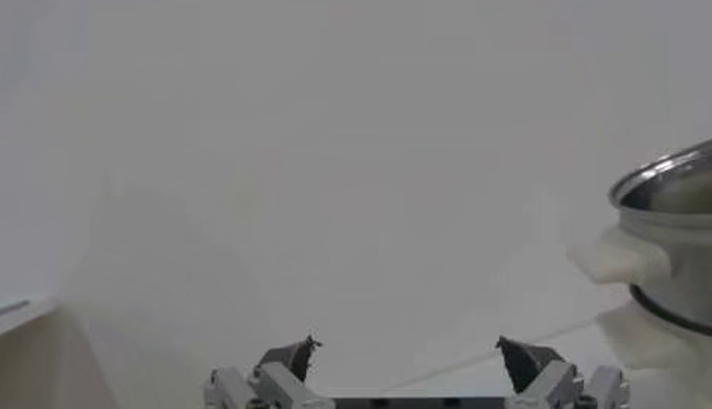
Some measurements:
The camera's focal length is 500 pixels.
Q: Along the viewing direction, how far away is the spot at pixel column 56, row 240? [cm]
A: 62.2 centimetres
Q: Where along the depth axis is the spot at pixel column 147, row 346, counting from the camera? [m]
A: 0.642 metres
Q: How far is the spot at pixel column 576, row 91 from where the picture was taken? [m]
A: 0.609 metres
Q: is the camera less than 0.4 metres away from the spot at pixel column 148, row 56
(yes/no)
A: no
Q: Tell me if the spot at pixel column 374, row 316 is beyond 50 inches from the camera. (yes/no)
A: no
